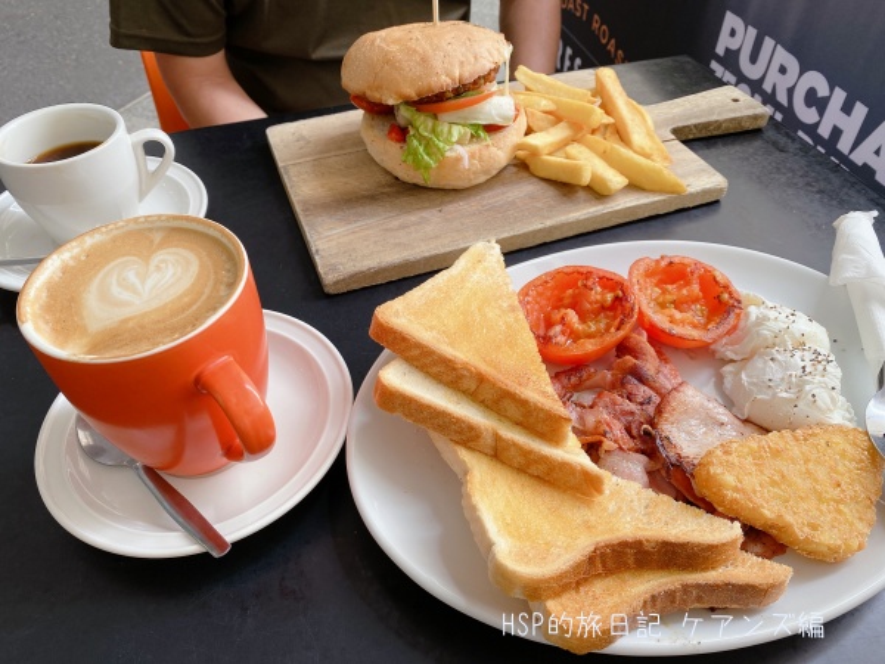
Query: Across, is the orange coffee cup near (157,340) bigger than 6 cm? Reply YES or NO.
Result: YES
Query: What would you say the width of the burger is? Use centimeters.
Result: 11.2 cm
Query: Which is closest to the camera between the orange coffee cup near (157,340) and the sesame-free bun near (452,163)?
Result: The orange coffee cup
